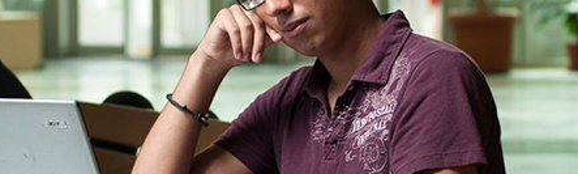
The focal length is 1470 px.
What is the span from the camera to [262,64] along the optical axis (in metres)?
16.3

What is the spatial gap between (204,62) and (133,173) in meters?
0.23

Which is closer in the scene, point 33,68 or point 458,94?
point 458,94

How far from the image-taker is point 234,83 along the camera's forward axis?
12908mm

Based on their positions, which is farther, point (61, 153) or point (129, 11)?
point (129, 11)

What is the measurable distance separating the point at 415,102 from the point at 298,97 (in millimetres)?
375

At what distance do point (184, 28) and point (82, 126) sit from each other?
52.6ft

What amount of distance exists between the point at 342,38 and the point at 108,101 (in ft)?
5.99

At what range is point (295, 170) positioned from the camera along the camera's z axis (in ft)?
7.37

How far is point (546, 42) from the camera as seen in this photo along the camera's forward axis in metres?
16.0

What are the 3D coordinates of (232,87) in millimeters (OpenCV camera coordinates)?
(-470, 0, 12337)

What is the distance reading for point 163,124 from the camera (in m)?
2.41

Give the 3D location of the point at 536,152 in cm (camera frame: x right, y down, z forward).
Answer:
(144, 38, 849)

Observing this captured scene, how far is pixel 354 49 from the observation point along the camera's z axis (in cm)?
217

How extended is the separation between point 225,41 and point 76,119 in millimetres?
642

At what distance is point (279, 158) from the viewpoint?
2354 mm

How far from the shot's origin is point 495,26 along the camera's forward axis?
1508 centimetres

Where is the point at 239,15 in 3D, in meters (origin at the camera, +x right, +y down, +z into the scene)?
(-0.08, -0.11, 2.27)

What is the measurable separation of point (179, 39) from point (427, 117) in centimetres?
1596

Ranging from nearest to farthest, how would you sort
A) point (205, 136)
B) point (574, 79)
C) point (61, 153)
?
point (61, 153) < point (205, 136) < point (574, 79)

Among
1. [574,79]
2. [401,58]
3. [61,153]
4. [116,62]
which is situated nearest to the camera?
[61,153]

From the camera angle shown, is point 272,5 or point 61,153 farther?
point 272,5

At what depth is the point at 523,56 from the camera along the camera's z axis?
15.9 meters
